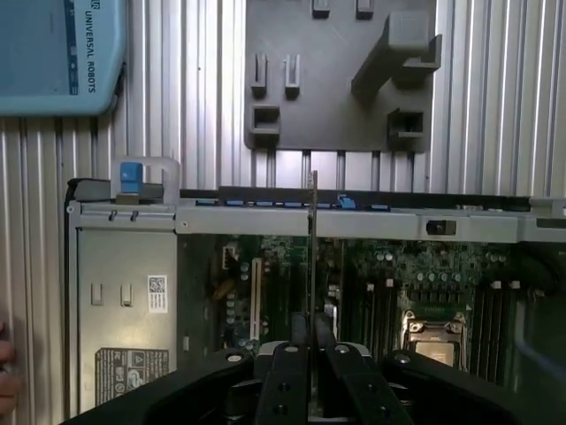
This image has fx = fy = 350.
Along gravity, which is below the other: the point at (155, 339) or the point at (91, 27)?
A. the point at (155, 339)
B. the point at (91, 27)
B
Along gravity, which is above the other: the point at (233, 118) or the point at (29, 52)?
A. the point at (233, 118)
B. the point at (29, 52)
B
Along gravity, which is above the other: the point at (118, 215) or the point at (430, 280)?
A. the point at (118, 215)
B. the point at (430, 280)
A
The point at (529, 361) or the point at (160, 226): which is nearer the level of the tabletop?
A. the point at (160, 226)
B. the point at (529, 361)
B
